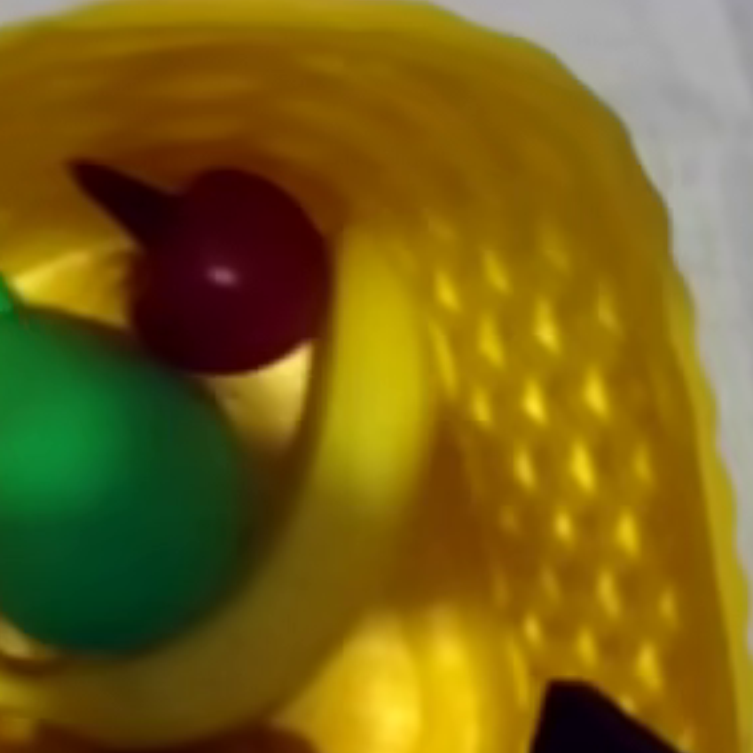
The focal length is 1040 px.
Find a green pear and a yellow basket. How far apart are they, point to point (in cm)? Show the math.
Green pear: at (89, 485), depth ≈ 20.1 cm
Yellow basket: at (655, 395), depth ≈ 17.5 cm
Difference across the image ≈ 10.5 cm
Depth difference = 20.1 - 17.5 = 2.6 cm
Straight-line distance = √(difference across the image² + depth difference²) = √(10.5² + 2.6²) = 10.8 cm
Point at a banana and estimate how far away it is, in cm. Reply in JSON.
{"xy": [320, 538], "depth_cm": 23.1}
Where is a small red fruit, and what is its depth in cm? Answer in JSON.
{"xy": [235, 270], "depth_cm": 21.0}
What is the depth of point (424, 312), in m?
0.237
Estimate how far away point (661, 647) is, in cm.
19.9
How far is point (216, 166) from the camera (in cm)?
21.3
